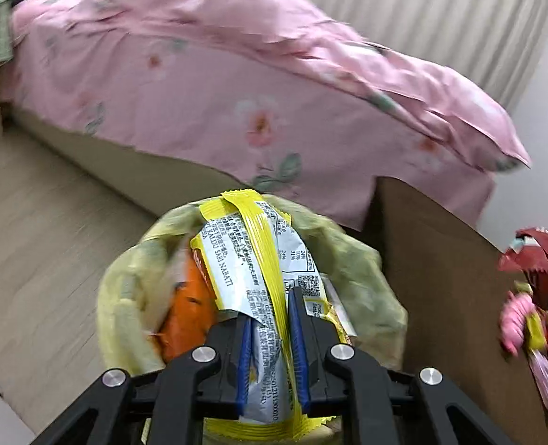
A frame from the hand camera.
Which is closer to where the photo was taken from, pixel 313,198 or the bin bag at 371,301?
=> bin bag at 371,301
Range to the yellow wrapper at 257,268, in inches? Digits only.
=> 4.6
Of pixel 105,137 and pixel 257,257, is the latter farther from the camera? (Y/N)
=> N
depth from camera for pixel 191,376
Give it in inches. Digits only.
=> 2.6
Say which is nearer to the lens: pixel 215,15 or pixel 296,195.
=> pixel 215,15
Where along the depth axis is pixel 437,326, counting from the camera, in inches? Digits only.
=> 8.2
Between the yellow wrapper at 257,268 and the bin bag at 371,301, what's the distance, in inches? Digits only.
=> 5.8
